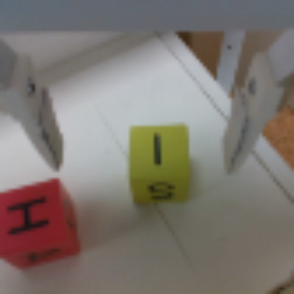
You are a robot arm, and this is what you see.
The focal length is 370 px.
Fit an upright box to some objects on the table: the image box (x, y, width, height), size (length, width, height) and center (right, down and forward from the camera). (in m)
1. yellow letter cube: [130, 126, 59, 77]; [0.034, 0.033, 0.036]; [0.007, 0.012, 0.215] m

